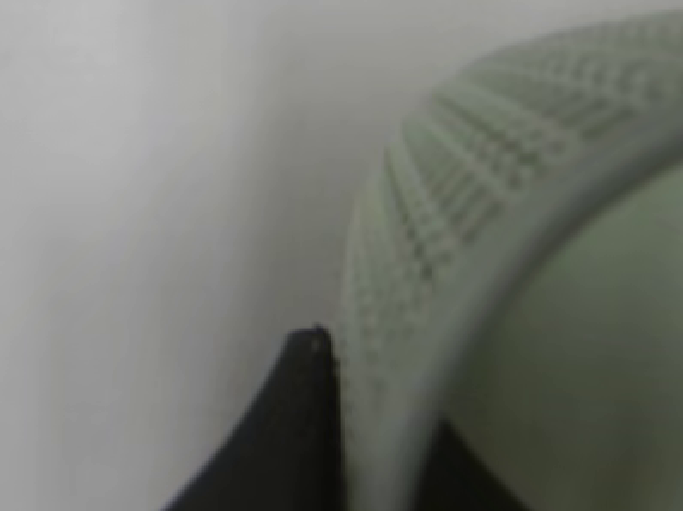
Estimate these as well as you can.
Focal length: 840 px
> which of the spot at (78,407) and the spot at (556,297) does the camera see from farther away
spot at (78,407)
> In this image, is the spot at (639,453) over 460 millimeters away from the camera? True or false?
false
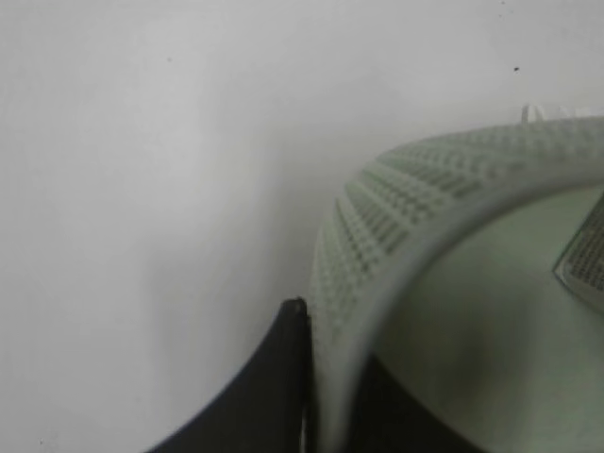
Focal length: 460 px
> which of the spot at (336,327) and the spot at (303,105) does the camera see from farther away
spot at (303,105)
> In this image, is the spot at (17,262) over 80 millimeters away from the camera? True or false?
true
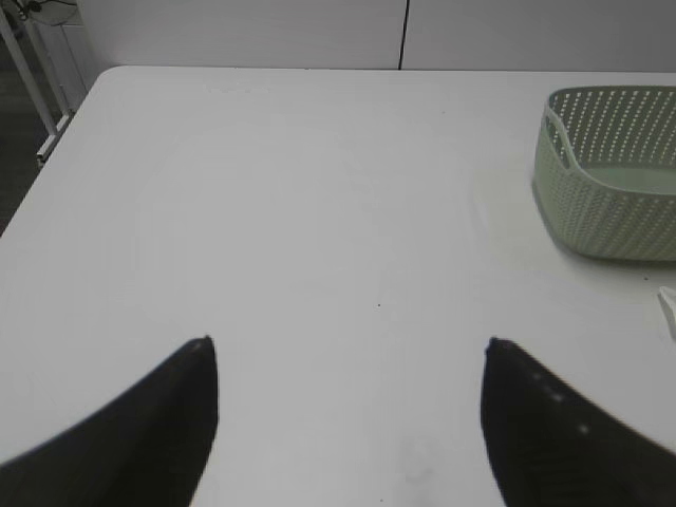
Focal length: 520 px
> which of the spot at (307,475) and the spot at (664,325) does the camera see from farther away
spot at (664,325)
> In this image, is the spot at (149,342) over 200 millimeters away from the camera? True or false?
true
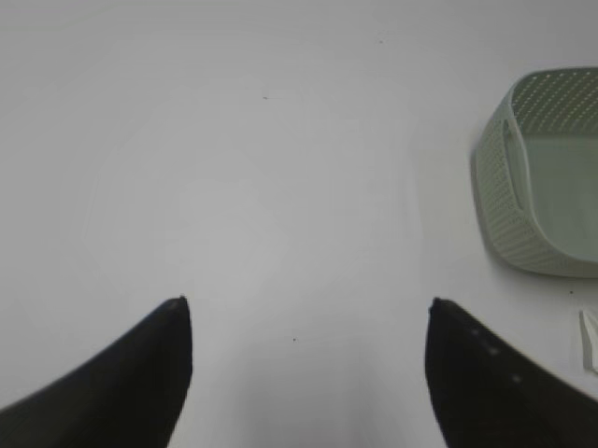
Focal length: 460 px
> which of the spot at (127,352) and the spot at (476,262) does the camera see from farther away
spot at (476,262)
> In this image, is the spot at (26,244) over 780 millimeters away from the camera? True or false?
false
